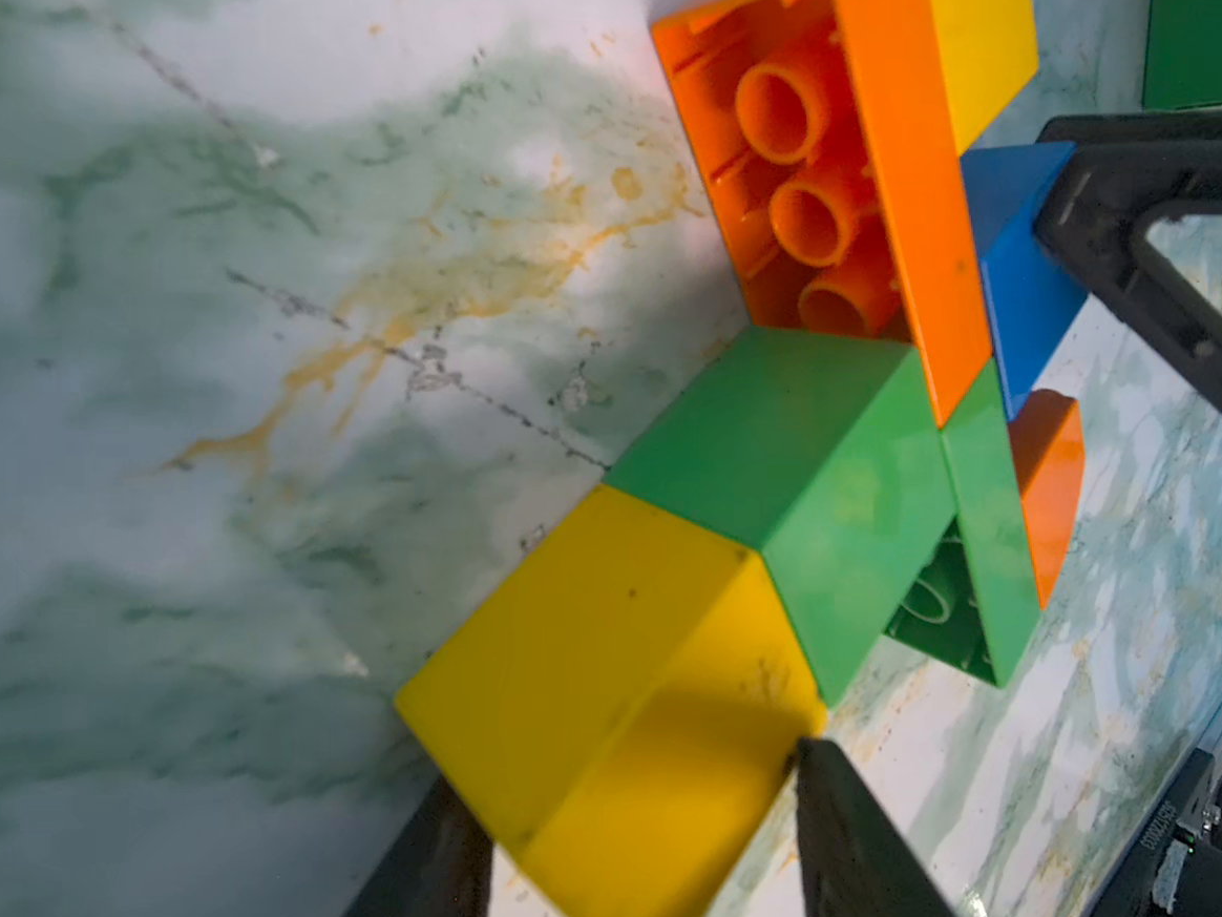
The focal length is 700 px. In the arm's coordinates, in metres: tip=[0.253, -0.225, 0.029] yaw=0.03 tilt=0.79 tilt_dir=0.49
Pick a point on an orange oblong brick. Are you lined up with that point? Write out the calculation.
Orange oblong brick: at (901, 148)
Where the gripper would land, going straight down: (631, 778)
Gap right in the picture ≈ 0.032 m
Gap up in the picture ≈ 0.078 m
Picture right, in the arm's axes = (cos(yaw), sin(yaw)) = (cos(0.03), sin(0.03)) = (1.000, 0.030)
Picture up, in the arm's axes = (-sin(yaw), cos(yaw)) = (-0.030, 1.000)
Move = gap right · picture right + gap up · picture up = 0.032 · (1.000, 0.030) + 0.078 · (-0.030, 1.000) = (0.030, 0.079) m
New position = tip + move = (0.253, -0.225) + (0.030, 0.079) = (0.283, -0.146) m
Distance to move = √(0.030² + 0.079²) = 0.085 m
Lined up (within 0.02 m)? 0.085 ≥ 0.02, so no
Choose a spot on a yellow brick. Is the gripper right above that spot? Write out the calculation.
Yellow brick: at (573, 662)
Where the gripper would land, going straight down: (631, 778)
Gap right in the picture ≈ -0.011 m
Gap up in the picture ≈ 0.020 m
Picture right, in the arm's axes = (cos(yaw), sin(yaw)) = (cos(0.03), sin(0.03)) = (1.000, 0.030)
Picture up, in the arm's axes = (-sin(yaw), cos(yaw)) = (-0.030, 1.000)
Move = gap right · picture right + gap up · picture up = -0.011 · (1.000, 0.030) + 0.020 · (-0.030, 1.000) = (-0.012, 0.020) m
New position = tip + move = (0.253, -0.225) + (-0.012, 0.020) = (0.241, -0.205) m
Distance to move = √((-0.012)² + 0.020²) = 0.023 m
Lined up (within 0.02 m)? 0.023 ≥ 0.02, so no
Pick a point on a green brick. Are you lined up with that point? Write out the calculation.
Green brick: at (791, 464)
Where the gripper would land, going straight down: (631, 778)
Gap right in the picture ≈ 0.017 m
Gap up in the picture ≈ 0.040 m
Picture right, in the arm's axes = (cos(yaw), sin(yaw)) = (cos(0.03), sin(0.03)) = (1.000, 0.030)
Picture up, in the arm's axes = (-sin(yaw), cos(yaw)) = (-0.030, 1.000)
Move = gap right · picture right + gap up · picture up = 0.017 · (1.000, 0.030) + 0.040 · (-0.030, 1.000) = (0.016, 0.041) m
New position = tip + move = (0.253, -0.225) + (0.016, 0.041) = (0.269, -0.184) m
Distance to move = √(0.016² + 0.041²) = 0.044 m
Lined up (within 0.02 m)? 0.044 ≥ 0.02, so no
